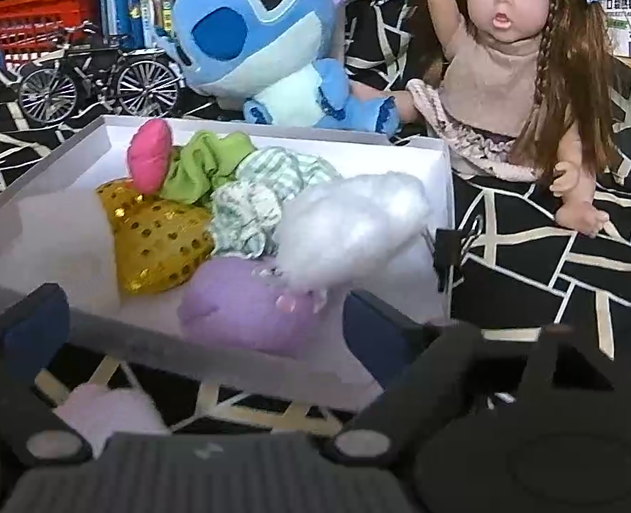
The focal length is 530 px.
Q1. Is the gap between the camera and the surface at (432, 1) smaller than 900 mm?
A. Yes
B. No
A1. A

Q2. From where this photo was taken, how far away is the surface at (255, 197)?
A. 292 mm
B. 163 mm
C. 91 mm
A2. A

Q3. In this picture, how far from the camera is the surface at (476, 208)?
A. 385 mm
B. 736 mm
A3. A

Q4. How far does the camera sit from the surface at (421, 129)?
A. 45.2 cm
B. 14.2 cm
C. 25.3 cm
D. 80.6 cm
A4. A

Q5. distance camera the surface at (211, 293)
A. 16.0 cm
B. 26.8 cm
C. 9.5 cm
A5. B

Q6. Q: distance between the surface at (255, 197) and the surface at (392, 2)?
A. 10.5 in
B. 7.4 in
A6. A

